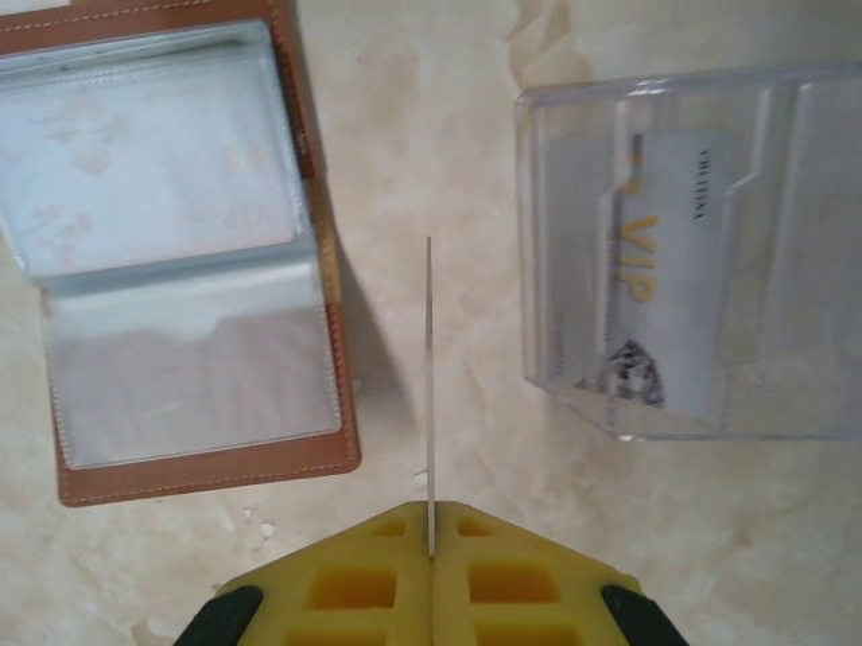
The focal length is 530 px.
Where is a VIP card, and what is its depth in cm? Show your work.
Pixel: (660, 269)
Edges: (635, 137), (635, 400)
Span in pixels = 400 - 137 = 263 px
True span ≈ 8.3 cm
Depth = focal length · true span / span in pixels = 530 · 8.3 / 263 = 16.7 cm
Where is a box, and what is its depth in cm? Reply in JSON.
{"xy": [808, 269], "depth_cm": 19.5}
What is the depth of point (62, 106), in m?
0.155
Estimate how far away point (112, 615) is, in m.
0.247
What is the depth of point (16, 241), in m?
0.167
